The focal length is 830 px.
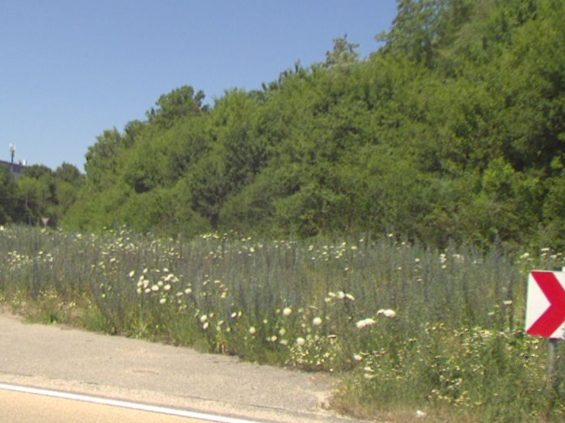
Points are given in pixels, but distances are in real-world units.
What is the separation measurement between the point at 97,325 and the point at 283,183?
31850 mm

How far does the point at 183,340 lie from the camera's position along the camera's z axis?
408 inches

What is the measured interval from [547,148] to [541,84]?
2.28 metres

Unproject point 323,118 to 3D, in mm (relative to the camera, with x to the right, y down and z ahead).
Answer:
(2033, -4975, 46819)

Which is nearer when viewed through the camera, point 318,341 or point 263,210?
point 318,341

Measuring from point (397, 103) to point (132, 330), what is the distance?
111 ft

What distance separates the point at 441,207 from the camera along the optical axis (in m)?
36.0

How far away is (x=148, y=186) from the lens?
2327 inches

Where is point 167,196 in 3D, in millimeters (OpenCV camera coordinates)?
(-7657, -968, 54658)

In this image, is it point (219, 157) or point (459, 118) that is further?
point (219, 157)

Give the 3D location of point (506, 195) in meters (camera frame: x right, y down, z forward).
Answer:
(8.68, -0.60, 35.19)

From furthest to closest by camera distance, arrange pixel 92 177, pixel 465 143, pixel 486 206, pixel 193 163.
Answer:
pixel 92 177 → pixel 193 163 → pixel 465 143 → pixel 486 206

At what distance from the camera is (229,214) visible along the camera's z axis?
46.6 m

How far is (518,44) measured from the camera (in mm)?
35655

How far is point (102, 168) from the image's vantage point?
77.7m

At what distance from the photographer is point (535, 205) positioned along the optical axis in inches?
1290

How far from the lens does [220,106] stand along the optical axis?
63.5 m

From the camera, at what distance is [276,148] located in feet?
158

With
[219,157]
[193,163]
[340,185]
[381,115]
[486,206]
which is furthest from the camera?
[193,163]

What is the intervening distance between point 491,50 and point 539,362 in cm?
3342

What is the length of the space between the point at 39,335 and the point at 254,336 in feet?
13.6

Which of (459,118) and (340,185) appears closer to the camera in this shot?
(459,118)

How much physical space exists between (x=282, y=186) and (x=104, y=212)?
22.7 m
